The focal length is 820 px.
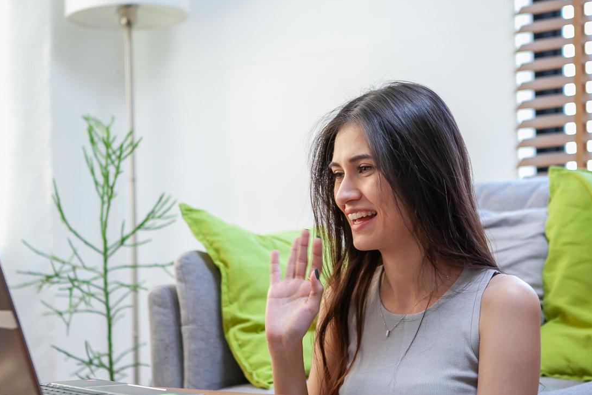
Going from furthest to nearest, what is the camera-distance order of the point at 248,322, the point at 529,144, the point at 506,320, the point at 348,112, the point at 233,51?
the point at 233,51, the point at 529,144, the point at 248,322, the point at 348,112, the point at 506,320

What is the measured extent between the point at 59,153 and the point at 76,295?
22.4 inches

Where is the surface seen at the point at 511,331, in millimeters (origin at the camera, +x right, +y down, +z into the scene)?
(328, 204, 1265)

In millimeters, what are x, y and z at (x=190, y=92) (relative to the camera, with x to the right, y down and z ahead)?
(-444, -441, 3465)

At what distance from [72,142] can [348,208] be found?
2164 mm

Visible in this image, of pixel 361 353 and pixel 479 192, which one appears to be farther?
pixel 479 192

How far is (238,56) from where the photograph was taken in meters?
3.36

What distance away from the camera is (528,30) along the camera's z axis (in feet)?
9.10

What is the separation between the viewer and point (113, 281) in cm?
339

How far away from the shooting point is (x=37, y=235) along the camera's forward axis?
3.09 m

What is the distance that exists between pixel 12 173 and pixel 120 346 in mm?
927

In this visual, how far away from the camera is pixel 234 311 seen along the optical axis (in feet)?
7.47

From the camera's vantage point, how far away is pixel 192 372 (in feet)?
7.20

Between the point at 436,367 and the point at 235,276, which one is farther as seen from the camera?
the point at 235,276

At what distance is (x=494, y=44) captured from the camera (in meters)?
2.84

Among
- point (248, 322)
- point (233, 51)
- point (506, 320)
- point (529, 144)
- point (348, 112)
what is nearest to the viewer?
point (506, 320)

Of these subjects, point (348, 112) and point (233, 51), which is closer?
point (348, 112)

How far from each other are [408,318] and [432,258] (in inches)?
4.4

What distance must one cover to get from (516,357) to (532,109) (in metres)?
1.76

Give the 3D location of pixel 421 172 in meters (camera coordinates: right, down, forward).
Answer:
(0.21, -0.04, 1.41)

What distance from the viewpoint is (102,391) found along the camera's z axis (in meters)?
1.11

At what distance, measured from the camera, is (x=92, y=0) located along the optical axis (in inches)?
119

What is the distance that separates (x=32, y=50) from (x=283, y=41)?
975 millimetres
